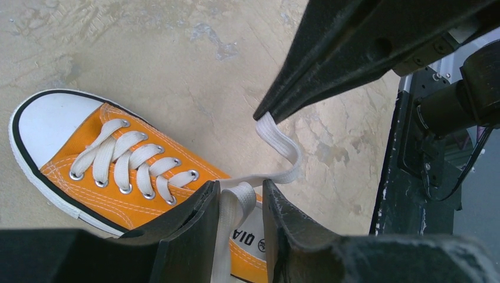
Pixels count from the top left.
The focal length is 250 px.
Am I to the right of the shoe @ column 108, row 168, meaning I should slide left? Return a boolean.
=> true
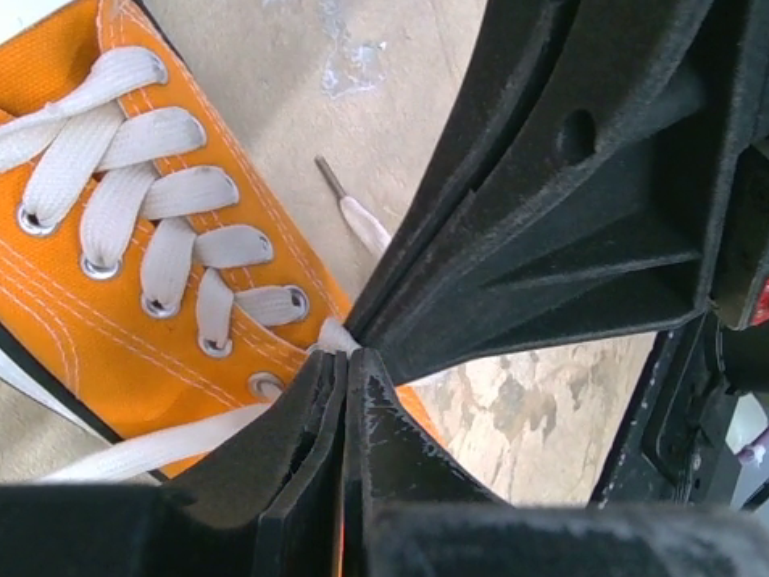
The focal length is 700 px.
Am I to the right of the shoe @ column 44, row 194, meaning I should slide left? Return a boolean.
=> true
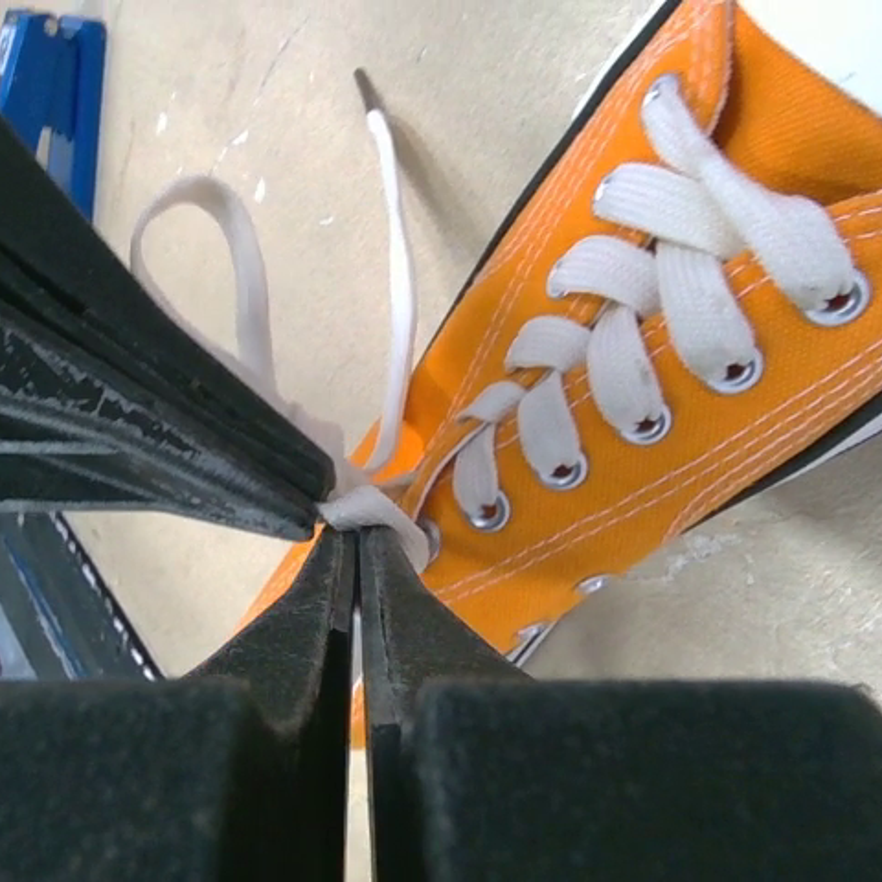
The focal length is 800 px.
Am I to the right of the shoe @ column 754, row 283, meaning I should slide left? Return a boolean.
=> false
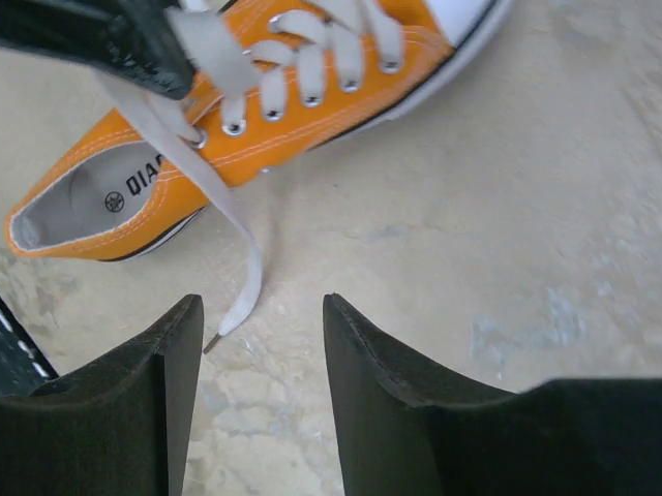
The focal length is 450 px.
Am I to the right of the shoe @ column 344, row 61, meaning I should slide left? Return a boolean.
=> false
